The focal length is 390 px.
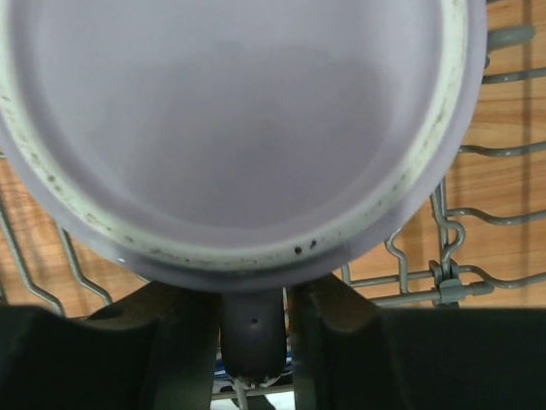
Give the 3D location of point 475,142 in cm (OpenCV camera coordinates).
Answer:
(10.9, -3.4, 20.6)

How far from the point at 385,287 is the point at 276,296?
0.147 meters

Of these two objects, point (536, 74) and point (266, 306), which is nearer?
point (266, 306)

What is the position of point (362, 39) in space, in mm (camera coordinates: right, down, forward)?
(19, -35, 80)

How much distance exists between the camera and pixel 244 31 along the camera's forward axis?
0.264 feet

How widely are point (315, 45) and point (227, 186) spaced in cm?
3.5

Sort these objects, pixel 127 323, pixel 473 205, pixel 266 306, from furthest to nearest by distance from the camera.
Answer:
pixel 473 205
pixel 266 306
pixel 127 323

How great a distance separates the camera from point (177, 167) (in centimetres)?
8.1

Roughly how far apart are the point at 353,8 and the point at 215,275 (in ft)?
0.208

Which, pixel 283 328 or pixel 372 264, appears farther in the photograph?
pixel 372 264

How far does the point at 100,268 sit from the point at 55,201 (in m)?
0.163

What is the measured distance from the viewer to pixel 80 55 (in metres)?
0.079

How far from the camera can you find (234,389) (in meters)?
0.223

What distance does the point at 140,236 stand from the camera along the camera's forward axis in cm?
8.0

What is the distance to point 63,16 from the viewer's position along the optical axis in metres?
0.078

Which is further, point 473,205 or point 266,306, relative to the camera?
point 473,205

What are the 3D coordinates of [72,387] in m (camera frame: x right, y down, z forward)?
(-0.021, 0.019, 0.041)

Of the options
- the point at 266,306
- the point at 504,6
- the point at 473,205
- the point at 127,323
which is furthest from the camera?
the point at 473,205

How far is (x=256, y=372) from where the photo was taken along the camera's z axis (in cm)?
10.1

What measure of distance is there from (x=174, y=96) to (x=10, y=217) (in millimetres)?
191

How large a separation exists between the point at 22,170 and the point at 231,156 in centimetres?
4.2

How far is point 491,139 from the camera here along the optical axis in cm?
20.6

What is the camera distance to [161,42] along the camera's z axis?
0.263ft
